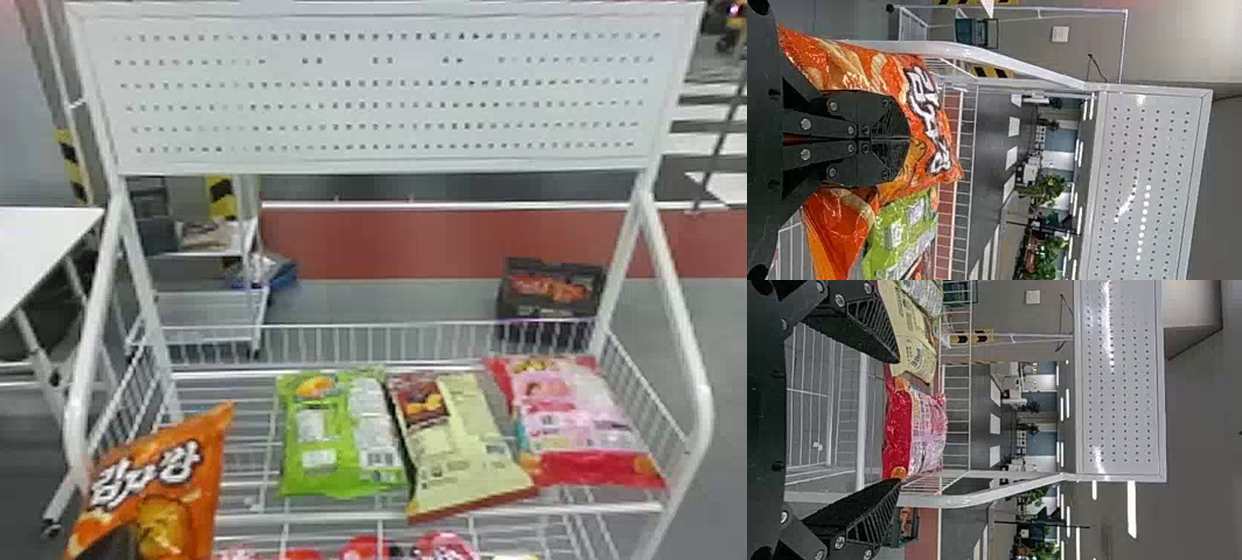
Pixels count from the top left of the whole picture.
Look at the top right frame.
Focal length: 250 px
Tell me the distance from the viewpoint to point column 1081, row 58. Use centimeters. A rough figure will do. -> I'd estimate 205 centimeters.
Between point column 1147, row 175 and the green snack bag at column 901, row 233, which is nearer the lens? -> The green snack bag at column 901, row 233 is nearer.
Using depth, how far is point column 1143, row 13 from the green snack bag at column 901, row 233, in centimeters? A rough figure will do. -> About 227 centimeters, straight-line.
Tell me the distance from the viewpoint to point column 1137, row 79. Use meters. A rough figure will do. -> About 1.99 meters.
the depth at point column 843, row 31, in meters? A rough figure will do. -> About 1.47 meters.
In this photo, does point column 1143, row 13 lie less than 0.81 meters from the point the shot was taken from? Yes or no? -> No
